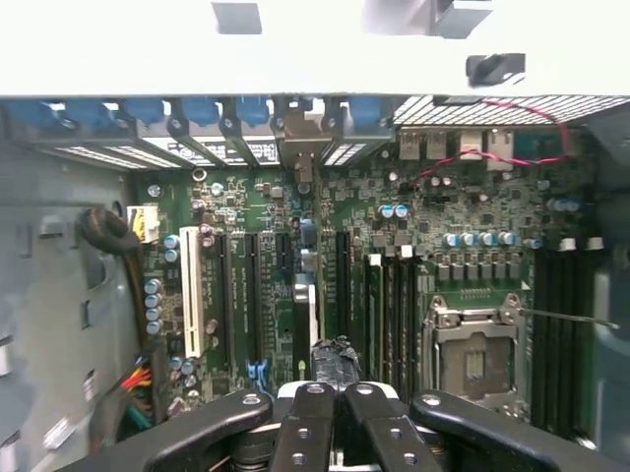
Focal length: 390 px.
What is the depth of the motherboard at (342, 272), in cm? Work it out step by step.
True size ≈ 27.4 cm
Opposite edges: (144, 270), (533, 275)
Size in pixels = √((533 - 144)² + (275 - 270)²) = 389 px
Distance from the camera = focal length × true size / size in pixels = 390 × 27.4 / 389 = 27.5 cm
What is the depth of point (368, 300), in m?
0.268
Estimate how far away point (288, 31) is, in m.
0.272
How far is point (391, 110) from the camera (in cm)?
15.6
